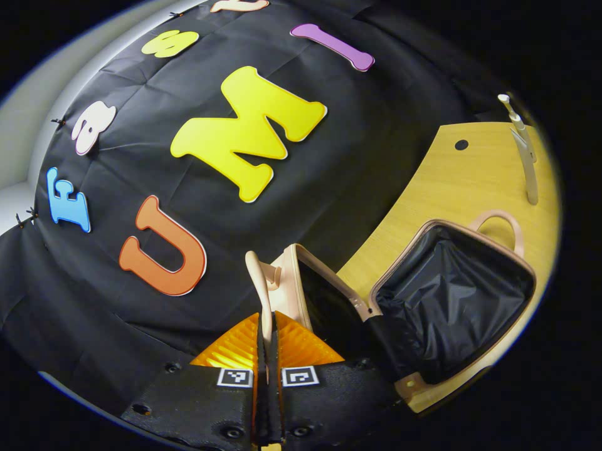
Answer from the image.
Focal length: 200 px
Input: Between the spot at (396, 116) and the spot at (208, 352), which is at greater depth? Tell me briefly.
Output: I think the spot at (396, 116).
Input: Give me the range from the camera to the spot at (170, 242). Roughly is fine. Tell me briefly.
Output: 436 millimetres from the camera.
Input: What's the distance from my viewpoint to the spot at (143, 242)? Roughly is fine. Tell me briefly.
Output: Somewhere near 419 millimetres.
